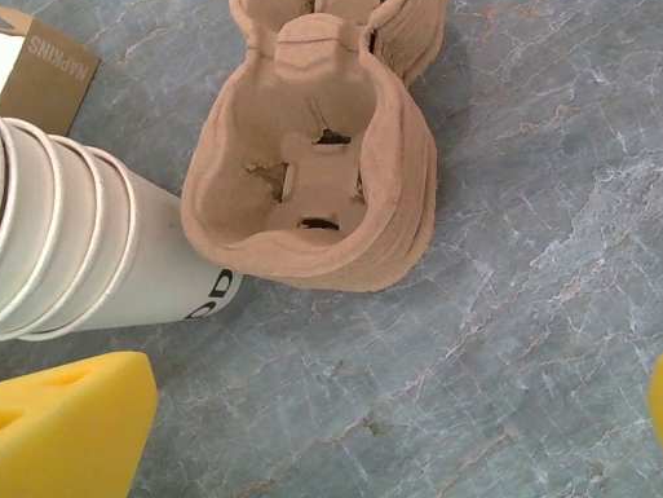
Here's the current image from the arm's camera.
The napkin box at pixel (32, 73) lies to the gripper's left.
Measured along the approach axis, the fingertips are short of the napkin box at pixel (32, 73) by 287 millimeters.
